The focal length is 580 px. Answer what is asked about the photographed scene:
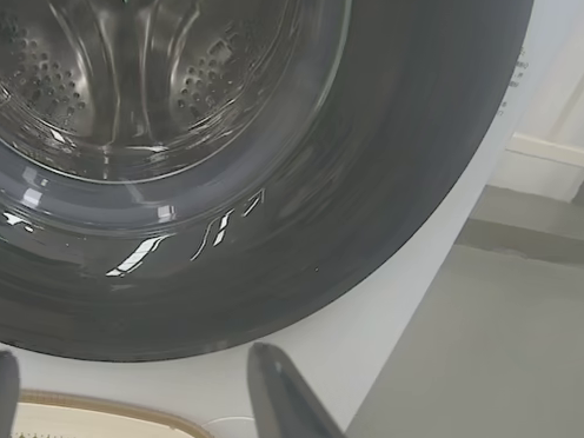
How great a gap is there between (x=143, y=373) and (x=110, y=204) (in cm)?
16.5

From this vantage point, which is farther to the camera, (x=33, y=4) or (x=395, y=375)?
(x=395, y=375)

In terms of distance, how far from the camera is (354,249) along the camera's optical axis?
0.416 m

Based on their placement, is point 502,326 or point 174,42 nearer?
point 174,42

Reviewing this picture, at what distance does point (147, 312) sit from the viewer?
0.416 metres

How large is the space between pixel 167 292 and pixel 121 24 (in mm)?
191

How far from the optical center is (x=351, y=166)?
400mm

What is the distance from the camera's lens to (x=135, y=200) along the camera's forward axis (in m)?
0.437

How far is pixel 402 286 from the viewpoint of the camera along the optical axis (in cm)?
50.3

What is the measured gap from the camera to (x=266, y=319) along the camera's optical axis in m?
0.434

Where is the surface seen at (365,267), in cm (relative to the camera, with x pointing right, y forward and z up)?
(4.9, 42.3, -3.4)

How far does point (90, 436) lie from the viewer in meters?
0.504

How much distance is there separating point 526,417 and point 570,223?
734 mm

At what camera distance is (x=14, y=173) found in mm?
406

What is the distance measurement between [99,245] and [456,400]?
0.652m

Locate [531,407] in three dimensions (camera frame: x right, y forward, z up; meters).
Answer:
(0.344, 0.936, -0.280)

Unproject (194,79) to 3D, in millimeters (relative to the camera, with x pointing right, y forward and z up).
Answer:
(-69, 419, 100)

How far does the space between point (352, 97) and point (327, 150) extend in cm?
3.7

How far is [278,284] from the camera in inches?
16.69

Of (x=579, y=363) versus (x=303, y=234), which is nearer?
(x=303, y=234)
